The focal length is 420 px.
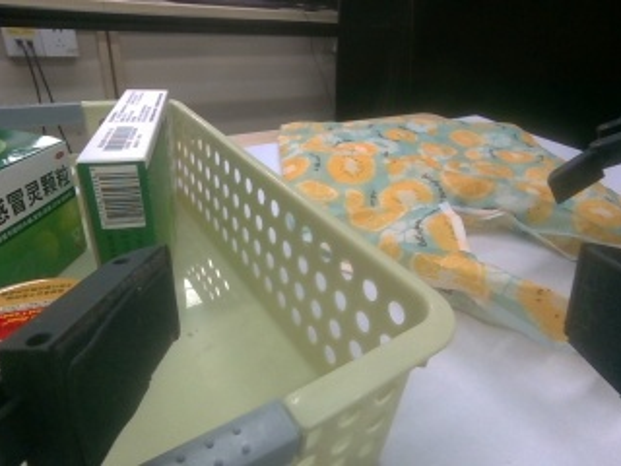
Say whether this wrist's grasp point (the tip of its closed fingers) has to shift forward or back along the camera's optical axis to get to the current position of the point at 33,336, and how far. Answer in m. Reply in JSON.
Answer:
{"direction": "back", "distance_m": 0.051}

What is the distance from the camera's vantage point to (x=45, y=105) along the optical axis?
0.29m

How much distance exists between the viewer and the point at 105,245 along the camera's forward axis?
0.672ft

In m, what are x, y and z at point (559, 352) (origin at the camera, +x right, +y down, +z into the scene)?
(0.144, 0.069, 0.235)

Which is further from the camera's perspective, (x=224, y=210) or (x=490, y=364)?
(x=224, y=210)

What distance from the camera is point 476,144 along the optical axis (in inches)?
21.65

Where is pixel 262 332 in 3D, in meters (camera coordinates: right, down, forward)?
(-0.026, 0.055, 0.233)

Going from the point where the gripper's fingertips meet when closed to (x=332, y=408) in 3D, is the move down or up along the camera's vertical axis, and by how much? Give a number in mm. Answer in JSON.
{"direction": "down", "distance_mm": 35}

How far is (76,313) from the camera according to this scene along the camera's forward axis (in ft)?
0.22

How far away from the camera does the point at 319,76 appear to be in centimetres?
185.4

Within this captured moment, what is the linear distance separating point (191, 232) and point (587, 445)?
0.27 metres

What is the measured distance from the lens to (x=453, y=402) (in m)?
0.20

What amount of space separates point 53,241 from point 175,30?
1.01 meters

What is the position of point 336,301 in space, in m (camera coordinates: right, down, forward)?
(0.012, 0.030, 0.183)

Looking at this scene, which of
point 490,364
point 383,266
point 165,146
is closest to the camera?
point 383,266

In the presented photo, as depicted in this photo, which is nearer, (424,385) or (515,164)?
(424,385)

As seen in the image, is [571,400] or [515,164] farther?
[515,164]

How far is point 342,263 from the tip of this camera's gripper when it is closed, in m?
0.07

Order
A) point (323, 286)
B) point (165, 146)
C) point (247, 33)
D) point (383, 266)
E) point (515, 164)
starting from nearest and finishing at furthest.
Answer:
point (383, 266), point (323, 286), point (165, 146), point (515, 164), point (247, 33)

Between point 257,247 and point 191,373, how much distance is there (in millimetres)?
75

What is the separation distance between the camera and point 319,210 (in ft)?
0.61

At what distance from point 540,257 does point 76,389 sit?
0.34m

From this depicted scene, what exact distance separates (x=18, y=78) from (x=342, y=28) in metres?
1.00

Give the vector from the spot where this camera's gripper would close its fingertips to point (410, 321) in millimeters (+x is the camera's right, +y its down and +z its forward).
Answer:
(20, 23, 32)

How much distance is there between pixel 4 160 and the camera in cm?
21.8

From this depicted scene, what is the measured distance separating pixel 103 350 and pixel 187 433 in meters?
0.13

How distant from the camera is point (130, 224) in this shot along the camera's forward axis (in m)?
0.20
